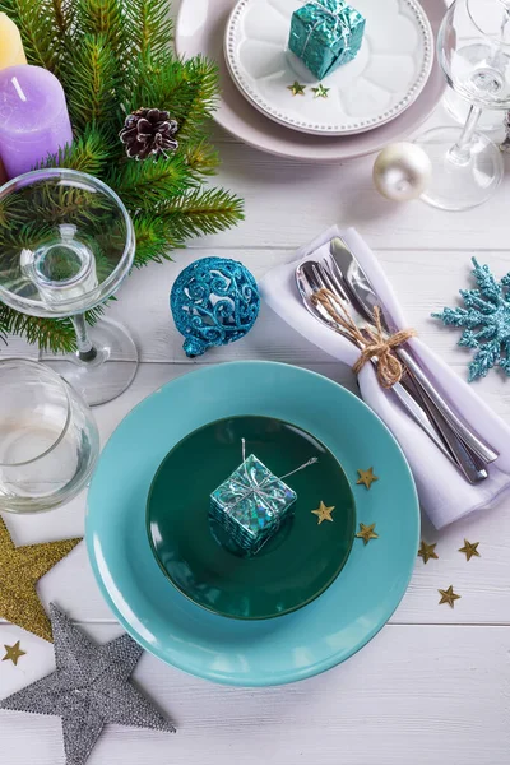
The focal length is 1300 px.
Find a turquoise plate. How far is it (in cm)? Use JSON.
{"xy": [265, 636], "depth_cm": 100.0}
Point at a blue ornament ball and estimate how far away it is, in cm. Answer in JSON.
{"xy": [213, 304], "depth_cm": 104.8}
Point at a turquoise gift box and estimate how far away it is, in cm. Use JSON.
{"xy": [251, 505], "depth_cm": 97.8}
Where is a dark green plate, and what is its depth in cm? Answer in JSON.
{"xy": [284, 552], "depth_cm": 101.1}
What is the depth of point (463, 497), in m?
1.043
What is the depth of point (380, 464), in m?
1.041
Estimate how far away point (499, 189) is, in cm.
118.3
